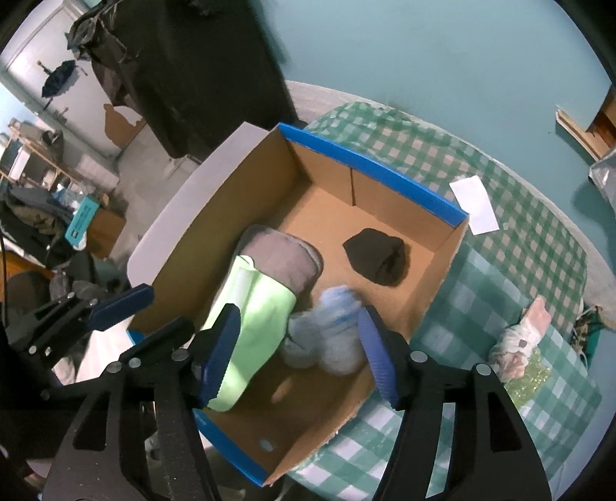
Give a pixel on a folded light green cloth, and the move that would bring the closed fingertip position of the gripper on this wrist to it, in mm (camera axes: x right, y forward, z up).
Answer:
[250,320], offset (-54, 120, -41)

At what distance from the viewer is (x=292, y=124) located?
1.112 m

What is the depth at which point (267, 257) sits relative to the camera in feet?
0.950

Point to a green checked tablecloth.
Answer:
(501, 308)

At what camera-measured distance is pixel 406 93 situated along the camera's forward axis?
1.956 ft

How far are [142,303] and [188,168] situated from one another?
1.593m

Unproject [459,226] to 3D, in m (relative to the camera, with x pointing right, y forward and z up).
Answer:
(0.146, 0.179, 0.021)

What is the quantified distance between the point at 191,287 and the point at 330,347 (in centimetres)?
18.7

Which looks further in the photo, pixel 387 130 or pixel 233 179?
pixel 387 130

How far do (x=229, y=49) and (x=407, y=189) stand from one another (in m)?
0.832

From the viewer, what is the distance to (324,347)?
0.217 meters

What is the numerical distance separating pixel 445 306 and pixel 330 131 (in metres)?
0.720

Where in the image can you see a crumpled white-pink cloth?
[519,338]

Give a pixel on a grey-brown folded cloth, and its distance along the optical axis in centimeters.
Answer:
[281, 258], 28.4 centimeters

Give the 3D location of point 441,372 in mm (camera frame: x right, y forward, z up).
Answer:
(52, 66, -44)

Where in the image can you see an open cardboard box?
[442,261]

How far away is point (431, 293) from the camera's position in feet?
0.531

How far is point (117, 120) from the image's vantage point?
5.622 feet

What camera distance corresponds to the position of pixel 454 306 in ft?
0.789

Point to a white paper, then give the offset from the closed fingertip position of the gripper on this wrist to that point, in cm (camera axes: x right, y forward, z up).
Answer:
[474,204], offset (53.1, 43.6, 17.1)

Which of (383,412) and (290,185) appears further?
(290,185)

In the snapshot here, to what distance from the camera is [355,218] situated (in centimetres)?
30.7

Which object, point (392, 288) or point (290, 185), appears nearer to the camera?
point (392, 288)
